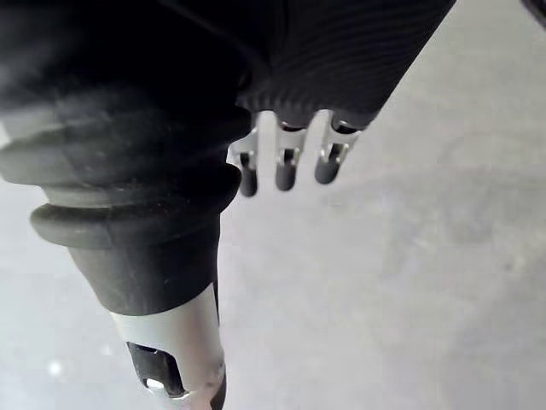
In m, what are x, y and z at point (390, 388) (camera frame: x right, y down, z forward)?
(0.130, 0.180, 0.271)

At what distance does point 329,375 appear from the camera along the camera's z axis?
0.864 feet

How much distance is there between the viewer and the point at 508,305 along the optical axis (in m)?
0.317

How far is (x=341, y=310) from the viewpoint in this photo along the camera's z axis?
0.915ft

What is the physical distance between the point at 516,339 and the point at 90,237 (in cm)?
45.0

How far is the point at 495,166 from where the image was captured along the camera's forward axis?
357 mm

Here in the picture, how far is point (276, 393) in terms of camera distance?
251 millimetres

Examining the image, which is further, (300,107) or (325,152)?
(325,152)

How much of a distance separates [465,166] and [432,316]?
0.669ft

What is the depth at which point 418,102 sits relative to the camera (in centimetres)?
35.5

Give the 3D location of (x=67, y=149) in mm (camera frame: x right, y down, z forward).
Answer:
(-36, -12, 46)

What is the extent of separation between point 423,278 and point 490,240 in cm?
11.5

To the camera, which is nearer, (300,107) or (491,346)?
(300,107)

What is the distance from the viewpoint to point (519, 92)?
0.397 m

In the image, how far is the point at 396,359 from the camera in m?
0.279

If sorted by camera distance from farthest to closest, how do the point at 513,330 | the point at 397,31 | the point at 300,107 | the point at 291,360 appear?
the point at 513,330, the point at 291,360, the point at 300,107, the point at 397,31

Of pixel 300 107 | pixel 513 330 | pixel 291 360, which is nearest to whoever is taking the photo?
pixel 300 107

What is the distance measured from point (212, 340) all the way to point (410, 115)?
0.378m

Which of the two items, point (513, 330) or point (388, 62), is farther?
point (513, 330)

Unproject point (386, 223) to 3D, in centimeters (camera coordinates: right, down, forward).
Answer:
(14.4, 0.9, 31.0)

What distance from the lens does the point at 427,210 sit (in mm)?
324

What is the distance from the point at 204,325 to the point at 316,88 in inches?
3.32
